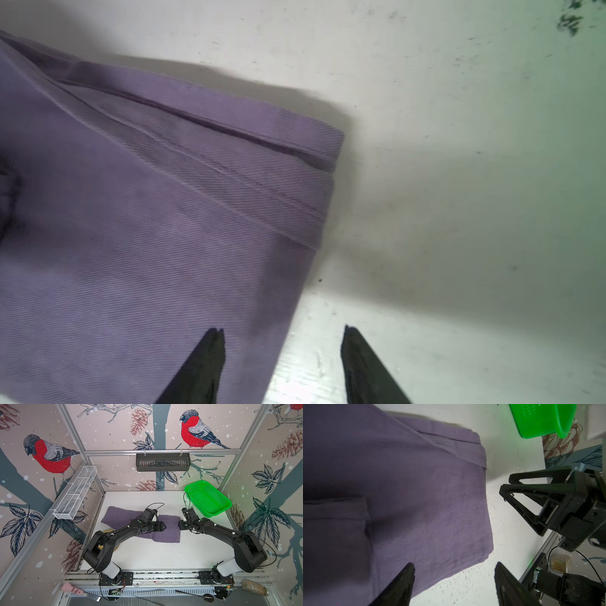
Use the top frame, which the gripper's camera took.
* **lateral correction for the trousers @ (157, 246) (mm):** left by 69
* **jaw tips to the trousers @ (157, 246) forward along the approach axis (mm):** 50
